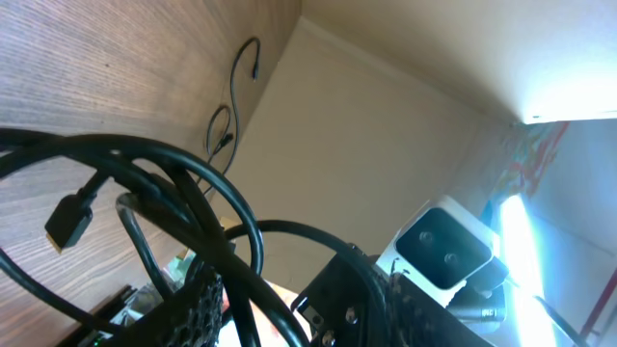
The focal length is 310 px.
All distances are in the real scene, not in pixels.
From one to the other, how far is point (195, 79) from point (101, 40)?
0.655 feet

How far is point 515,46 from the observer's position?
2.006 ft

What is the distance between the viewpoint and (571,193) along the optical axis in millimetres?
2395

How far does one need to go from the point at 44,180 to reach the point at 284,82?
0.748 metres

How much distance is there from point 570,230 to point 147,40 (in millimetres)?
3084

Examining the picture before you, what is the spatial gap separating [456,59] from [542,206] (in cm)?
227.5

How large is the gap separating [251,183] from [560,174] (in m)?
2.563

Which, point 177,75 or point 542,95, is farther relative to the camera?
point 542,95

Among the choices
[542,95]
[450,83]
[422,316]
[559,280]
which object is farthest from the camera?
[559,280]

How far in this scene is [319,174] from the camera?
3.139 ft

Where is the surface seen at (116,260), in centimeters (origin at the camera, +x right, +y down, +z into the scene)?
(-29.8, 13.3, 47.8)

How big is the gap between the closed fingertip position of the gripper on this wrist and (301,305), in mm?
129

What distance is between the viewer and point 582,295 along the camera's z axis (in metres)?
2.384

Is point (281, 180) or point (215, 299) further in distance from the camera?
point (281, 180)

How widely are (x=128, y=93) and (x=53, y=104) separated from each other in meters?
0.085

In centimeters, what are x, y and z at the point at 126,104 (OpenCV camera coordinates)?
(-18.5, -7.1, 31.4)

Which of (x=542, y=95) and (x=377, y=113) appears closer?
(x=542, y=95)

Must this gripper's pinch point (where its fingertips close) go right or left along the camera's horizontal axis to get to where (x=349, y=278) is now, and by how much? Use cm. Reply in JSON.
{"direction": "right", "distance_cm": 2.7}

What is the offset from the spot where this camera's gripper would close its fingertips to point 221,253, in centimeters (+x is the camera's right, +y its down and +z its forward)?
(-2.7, -0.9, 0.3)

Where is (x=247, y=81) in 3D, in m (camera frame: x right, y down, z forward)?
(-0.140, -0.210, 0.704)

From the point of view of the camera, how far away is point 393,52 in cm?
86.7

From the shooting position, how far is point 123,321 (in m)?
0.546

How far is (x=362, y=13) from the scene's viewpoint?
2.473ft

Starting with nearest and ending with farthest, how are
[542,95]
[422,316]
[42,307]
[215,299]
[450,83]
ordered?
[422,316], [215,299], [42,307], [542,95], [450,83]

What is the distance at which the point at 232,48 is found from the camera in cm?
52.1

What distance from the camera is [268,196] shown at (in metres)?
0.958

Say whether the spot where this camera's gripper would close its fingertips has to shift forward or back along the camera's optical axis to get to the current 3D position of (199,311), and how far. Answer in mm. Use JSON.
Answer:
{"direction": "back", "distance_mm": 21}
